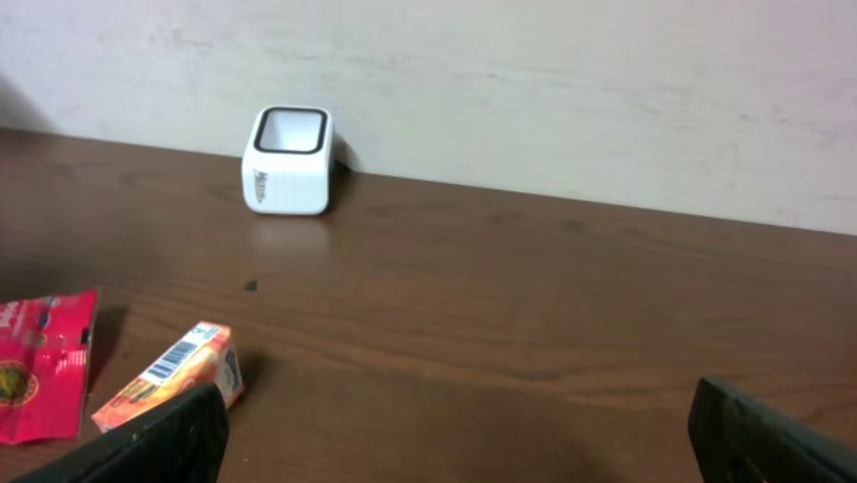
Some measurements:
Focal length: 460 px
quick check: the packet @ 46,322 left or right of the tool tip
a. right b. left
b
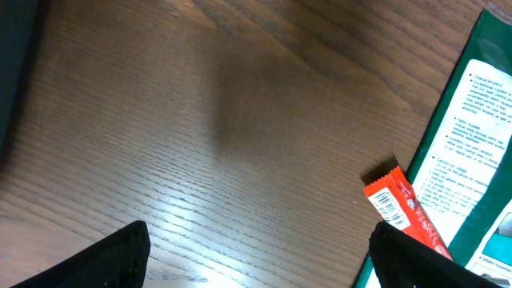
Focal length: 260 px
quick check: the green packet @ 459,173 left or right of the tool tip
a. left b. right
b
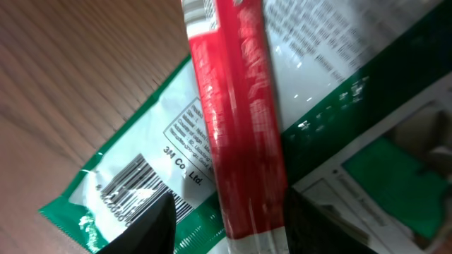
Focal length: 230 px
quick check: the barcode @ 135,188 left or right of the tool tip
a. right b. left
b
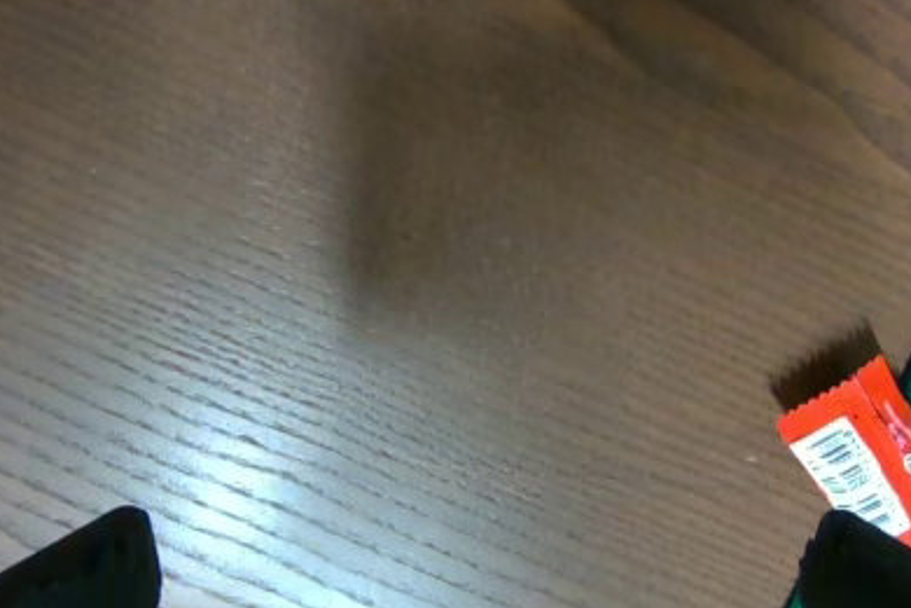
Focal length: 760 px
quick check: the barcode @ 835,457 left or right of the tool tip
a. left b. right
b
